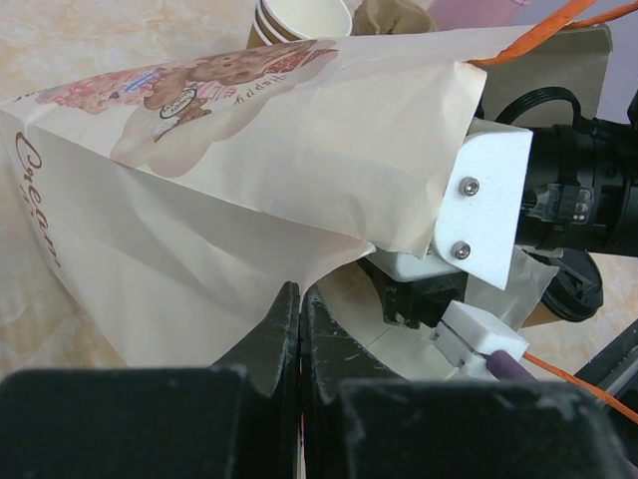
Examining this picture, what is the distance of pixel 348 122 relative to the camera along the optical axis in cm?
13.2

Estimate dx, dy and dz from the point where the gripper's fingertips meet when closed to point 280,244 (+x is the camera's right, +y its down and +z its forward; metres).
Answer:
(-0.007, -0.017, 0.003)

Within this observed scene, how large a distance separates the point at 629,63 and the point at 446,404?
2.833ft

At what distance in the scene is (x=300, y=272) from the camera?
0.490 ft

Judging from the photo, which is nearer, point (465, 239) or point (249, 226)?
point (465, 239)

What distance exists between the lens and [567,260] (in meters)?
0.415

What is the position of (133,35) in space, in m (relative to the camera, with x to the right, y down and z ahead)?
(-0.191, -0.209, 0.431)

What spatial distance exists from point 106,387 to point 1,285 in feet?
1.059

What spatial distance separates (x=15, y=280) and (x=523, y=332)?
49.2 centimetres

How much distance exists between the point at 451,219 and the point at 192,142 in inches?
3.87

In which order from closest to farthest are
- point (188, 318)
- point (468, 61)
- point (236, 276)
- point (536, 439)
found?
point (536, 439), point (468, 61), point (236, 276), point (188, 318)

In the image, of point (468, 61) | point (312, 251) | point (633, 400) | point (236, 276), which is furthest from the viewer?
point (633, 400)

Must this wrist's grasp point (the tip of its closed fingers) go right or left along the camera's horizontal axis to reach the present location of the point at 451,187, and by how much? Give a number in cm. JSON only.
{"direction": "right", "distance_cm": 4.4}

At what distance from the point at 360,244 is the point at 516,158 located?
0.053 metres

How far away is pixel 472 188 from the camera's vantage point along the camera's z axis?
0.127 m

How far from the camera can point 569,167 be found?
0.183m

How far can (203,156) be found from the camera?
0.518 ft

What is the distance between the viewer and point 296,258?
0.489 ft

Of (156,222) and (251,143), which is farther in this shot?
(156,222)

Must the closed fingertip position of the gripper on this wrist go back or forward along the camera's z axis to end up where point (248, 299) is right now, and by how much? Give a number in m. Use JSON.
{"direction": "forward", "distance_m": 0.020}

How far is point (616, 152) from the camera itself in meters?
0.181

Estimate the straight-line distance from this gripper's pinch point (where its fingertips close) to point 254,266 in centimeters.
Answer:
2.4

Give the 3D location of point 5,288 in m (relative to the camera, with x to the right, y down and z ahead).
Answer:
(-0.215, 0.034, 0.284)

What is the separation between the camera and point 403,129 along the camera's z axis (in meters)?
0.124

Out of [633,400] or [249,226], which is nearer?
[249,226]

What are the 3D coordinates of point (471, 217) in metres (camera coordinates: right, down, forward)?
(0.045, -0.007, 0.131)

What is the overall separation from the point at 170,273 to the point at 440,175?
0.127 metres
